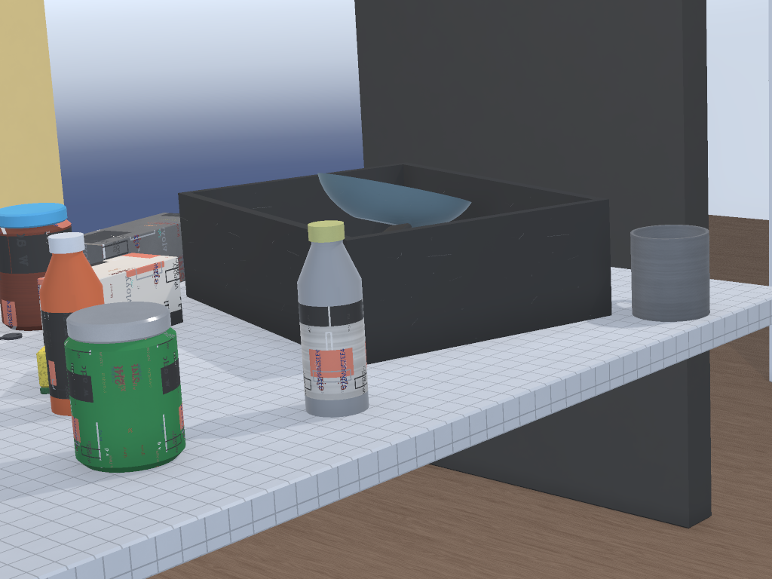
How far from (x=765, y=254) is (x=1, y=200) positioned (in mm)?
2798

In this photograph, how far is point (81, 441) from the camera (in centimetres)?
121.1

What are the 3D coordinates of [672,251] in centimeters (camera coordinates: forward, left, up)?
(155.8, -28.2, 3.7)

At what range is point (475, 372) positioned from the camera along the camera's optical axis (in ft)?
4.69

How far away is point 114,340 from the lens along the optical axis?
118.3 centimetres

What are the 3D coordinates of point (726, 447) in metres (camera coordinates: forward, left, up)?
(3.630, -0.781, -0.362)

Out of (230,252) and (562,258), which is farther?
(230,252)

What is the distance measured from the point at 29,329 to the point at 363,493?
1849 mm

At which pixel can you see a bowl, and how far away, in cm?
(390, 201), 167.2 cm

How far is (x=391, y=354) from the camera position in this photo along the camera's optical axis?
148.9cm

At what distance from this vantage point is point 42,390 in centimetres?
143.6

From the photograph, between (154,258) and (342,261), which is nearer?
(342,261)

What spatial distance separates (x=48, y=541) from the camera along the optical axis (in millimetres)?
1074

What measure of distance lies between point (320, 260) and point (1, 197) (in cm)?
312.5

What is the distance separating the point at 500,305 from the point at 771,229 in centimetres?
263.8

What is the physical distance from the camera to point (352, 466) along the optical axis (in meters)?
1.21

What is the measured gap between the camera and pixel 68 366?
120.6 centimetres

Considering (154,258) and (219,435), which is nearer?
(219,435)
